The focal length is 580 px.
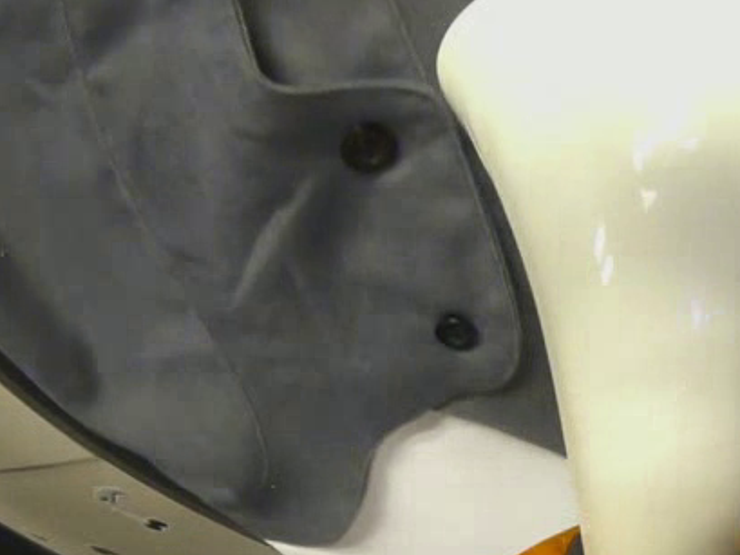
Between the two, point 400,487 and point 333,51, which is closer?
point 333,51

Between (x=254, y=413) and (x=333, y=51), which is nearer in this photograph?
(x=333, y=51)

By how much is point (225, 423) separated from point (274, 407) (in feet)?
0.094

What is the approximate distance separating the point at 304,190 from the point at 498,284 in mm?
73

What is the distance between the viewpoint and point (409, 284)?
197 millimetres

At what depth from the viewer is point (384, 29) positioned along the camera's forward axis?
0.157m

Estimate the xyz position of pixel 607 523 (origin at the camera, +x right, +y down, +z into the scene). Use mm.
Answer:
(44, 60, 105)

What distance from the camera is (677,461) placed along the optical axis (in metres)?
0.096

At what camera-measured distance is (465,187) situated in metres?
0.171

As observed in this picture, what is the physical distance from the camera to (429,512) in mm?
270

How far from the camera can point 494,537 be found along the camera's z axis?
0.267 m

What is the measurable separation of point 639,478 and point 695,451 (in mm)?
13

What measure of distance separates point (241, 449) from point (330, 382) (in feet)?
0.218

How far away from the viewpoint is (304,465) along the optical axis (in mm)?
261

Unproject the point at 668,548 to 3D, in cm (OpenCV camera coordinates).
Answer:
(5.2, 6.3, 9.3)

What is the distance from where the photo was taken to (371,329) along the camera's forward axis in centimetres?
21.3
